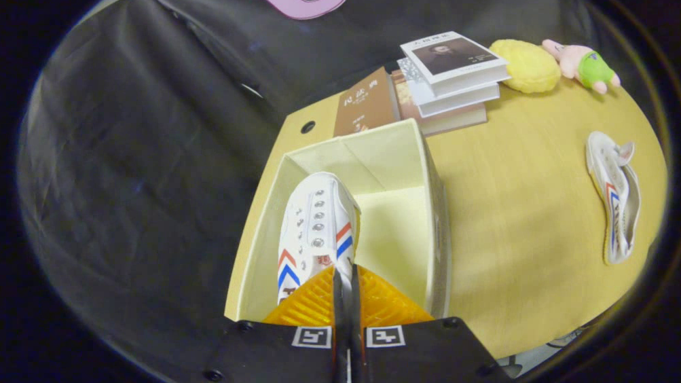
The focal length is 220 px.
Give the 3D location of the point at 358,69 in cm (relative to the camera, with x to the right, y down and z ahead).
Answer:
(6.9, -55.8, 76.5)

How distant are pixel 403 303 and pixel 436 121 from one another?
0.385m

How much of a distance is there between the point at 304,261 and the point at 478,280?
233mm

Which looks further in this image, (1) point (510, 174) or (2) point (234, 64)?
(2) point (234, 64)

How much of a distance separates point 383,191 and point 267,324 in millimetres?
326

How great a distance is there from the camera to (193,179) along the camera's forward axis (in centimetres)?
68.6

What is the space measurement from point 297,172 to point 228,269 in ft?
2.206

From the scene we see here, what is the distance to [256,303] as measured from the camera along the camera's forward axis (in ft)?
0.708

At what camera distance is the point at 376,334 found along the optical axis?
0.224ft

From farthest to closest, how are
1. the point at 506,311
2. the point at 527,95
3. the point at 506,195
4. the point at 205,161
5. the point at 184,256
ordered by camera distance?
1. the point at 205,161
2. the point at 184,256
3. the point at 527,95
4. the point at 506,195
5. the point at 506,311

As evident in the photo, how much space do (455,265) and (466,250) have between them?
1.12 inches

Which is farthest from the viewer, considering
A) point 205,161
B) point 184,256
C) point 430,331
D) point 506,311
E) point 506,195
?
point 205,161

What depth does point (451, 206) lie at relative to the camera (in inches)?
12.24

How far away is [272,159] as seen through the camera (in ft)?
2.382

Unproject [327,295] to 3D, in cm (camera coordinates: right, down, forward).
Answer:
(-0.8, 6.5, 10.9)

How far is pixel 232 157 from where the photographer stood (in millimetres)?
841

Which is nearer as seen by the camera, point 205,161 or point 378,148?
point 378,148

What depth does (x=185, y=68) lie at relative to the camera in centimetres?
60.5

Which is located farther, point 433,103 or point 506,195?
point 433,103

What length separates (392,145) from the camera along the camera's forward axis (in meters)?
0.260

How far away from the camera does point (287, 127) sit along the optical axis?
814 mm

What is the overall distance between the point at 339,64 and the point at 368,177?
2.272ft

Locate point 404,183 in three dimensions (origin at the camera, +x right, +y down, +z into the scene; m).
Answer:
(0.100, -0.015, 0.340)
